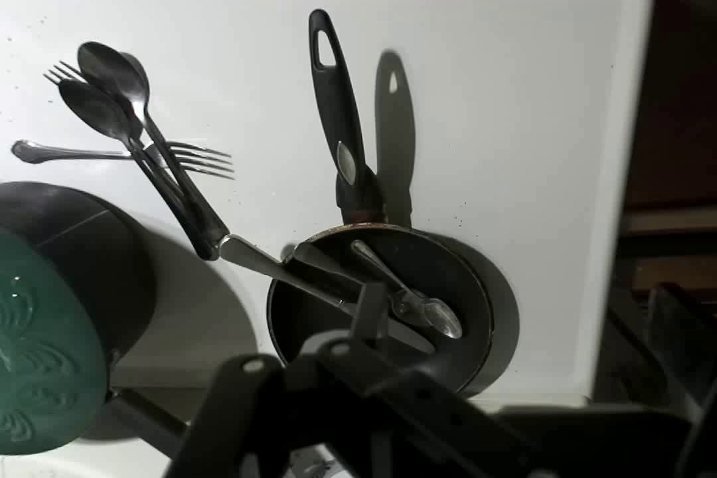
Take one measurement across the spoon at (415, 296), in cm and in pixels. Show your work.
Actual size: about 12.7 cm
Endpoints: (353, 250), (462, 332)
Size in pixels = sqrt((462 - 353)^2 + (332 - 250)^2) = 136 px
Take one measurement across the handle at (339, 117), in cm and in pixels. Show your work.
Actual size: about 2.6 cm
Endpoints: (322, 123), (357, 113)
Size in pixels = sqrt((357 - 322)^2 + (123 - 113)^2) = 36 px
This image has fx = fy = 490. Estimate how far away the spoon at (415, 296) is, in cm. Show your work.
Depth = focal length * actual size / size in pixels = 490 * 12.7 / 136 = 45.8 cm
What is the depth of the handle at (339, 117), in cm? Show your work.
Depth = focal length * actual size / size in pixels = 490 * 2.6 / 36 = 35.4 cm
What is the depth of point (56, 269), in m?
0.345
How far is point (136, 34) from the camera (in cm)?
39.1
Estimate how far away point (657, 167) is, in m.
1.087
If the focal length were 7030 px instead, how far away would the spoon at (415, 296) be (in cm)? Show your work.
Depth = focal length * actual size / size in pixels = 7030 * 12.7 / 136 = 656.5 cm
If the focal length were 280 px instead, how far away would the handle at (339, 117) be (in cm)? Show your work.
Depth = focal length * actual size / size in pixels = 280 * 2.6 / 36 = 20.2 cm
